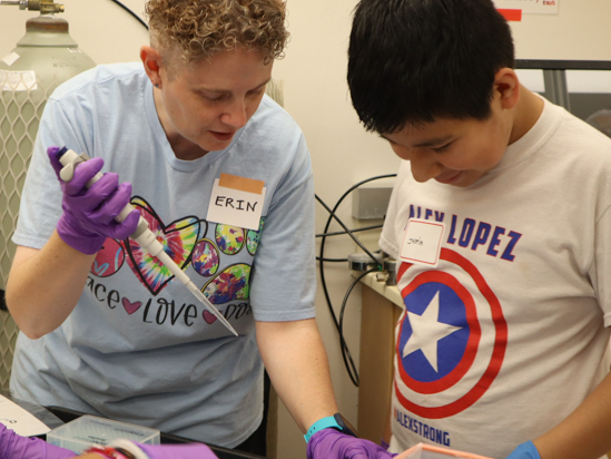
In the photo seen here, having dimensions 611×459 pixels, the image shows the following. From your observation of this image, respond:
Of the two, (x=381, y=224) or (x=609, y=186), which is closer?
(x=609, y=186)

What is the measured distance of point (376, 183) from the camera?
8.60ft

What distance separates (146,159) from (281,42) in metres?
0.32

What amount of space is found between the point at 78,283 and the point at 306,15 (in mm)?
1447

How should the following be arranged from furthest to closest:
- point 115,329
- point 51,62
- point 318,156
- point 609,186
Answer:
point 318,156 > point 51,62 > point 115,329 > point 609,186

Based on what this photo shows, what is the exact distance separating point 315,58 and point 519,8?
0.68m

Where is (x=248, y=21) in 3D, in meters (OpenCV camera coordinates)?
(-0.09, -0.32, 1.27)

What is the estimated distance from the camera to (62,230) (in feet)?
4.18

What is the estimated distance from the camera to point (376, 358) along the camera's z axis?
2.48m

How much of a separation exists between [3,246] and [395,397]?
1217 millimetres

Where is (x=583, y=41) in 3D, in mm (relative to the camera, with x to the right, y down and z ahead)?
(907, -612, 2696)

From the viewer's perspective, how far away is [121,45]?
2.41 meters

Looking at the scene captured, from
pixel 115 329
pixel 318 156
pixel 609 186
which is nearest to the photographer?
pixel 609 186

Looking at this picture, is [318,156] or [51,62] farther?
[318,156]

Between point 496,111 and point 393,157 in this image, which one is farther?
point 393,157

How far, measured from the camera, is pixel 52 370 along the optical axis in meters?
1.50

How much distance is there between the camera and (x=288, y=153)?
1503mm

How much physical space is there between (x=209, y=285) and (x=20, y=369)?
0.45m

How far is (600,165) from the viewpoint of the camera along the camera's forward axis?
3.81ft

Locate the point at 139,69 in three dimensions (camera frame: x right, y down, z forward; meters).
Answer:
(-0.31, -0.30, 1.50)

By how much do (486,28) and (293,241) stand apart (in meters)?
0.53

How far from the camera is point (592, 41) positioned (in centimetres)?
270

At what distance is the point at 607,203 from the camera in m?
1.14
